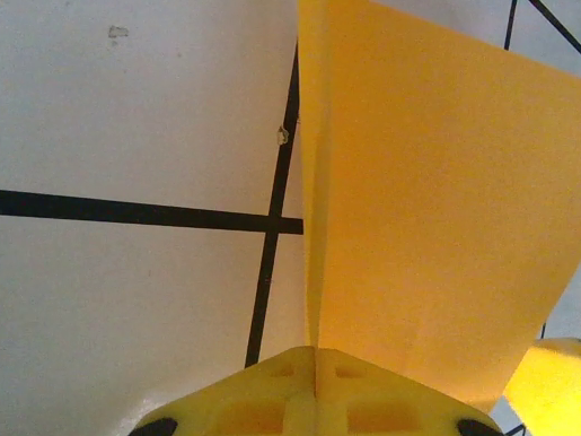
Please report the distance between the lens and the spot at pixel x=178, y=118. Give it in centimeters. Around 8.8 cm.
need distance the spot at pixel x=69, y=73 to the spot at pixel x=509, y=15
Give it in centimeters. Around 15.9 cm.
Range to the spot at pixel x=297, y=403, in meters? 0.070 m.
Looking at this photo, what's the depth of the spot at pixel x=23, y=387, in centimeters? Maybe 7.8 cm.
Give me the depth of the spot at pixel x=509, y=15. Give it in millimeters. Roughly 164 mm from the viewpoint.
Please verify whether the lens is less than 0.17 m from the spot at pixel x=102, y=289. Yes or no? Yes
